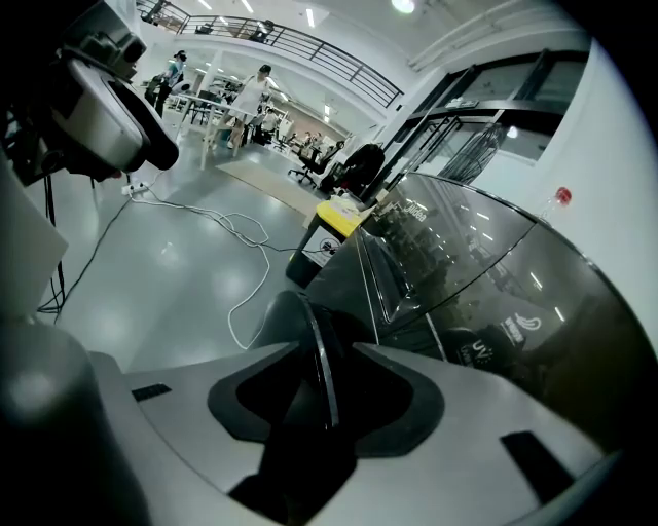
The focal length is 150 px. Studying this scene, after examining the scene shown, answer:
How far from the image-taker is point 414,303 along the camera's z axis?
0.102 metres

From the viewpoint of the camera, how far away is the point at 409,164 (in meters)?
1.897

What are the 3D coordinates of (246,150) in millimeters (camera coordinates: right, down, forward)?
(-1631, -2428, 2563)

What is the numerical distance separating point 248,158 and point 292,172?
3.526 feet

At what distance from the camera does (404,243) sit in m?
0.142

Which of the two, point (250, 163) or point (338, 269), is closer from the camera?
point (338, 269)

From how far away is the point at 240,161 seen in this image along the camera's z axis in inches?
77.78

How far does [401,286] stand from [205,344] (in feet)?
2.505

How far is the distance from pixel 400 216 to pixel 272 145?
5.348 metres

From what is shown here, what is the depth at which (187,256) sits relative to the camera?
27.93 inches

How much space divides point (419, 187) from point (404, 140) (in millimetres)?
3611

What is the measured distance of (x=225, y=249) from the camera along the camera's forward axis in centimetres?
90.6

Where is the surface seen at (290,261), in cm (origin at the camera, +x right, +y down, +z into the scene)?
(-23.1, -3.7, 102.6)

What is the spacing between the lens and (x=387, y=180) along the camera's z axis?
240.4cm

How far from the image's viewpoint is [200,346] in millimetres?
502

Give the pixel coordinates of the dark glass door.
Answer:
(472, 268)

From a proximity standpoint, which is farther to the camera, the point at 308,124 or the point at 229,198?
the point at 308,124

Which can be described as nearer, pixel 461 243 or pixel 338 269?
pixel 461 243
